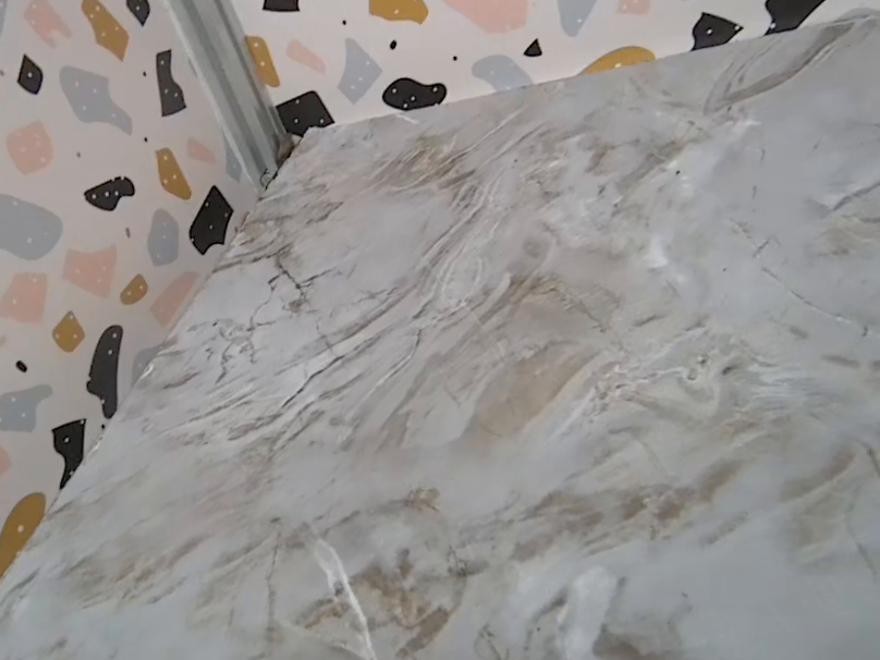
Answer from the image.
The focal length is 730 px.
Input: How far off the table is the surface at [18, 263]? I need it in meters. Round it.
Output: 0.06
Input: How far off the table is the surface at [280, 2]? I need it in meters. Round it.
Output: 0.09
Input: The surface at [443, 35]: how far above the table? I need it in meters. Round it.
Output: 0.04
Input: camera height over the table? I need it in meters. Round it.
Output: 0.21
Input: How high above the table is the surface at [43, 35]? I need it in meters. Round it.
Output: 0.15
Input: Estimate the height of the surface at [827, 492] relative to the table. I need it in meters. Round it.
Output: 0.00
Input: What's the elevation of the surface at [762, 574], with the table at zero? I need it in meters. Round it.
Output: 0.00
